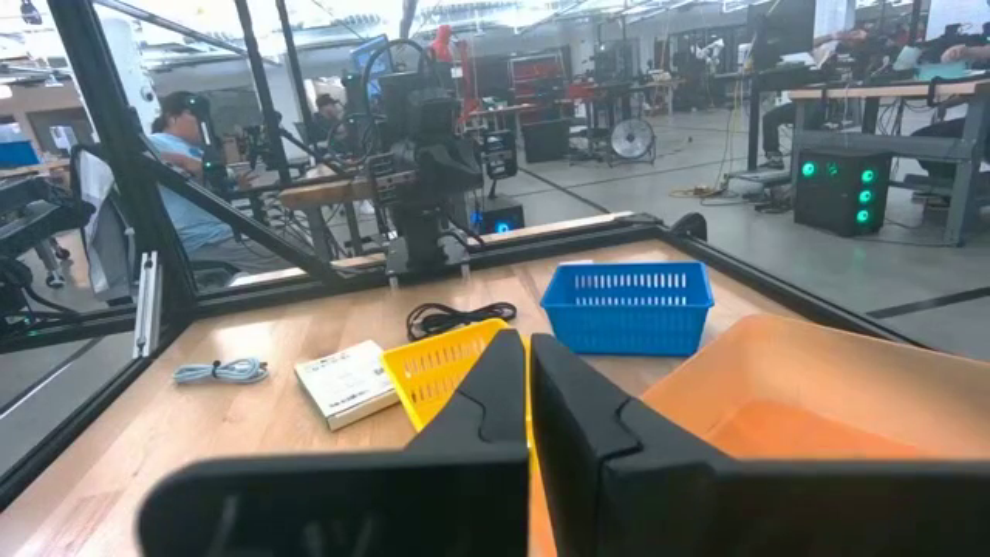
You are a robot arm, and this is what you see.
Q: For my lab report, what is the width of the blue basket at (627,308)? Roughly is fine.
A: 14 cm
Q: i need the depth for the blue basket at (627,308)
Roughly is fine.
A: 45 cm
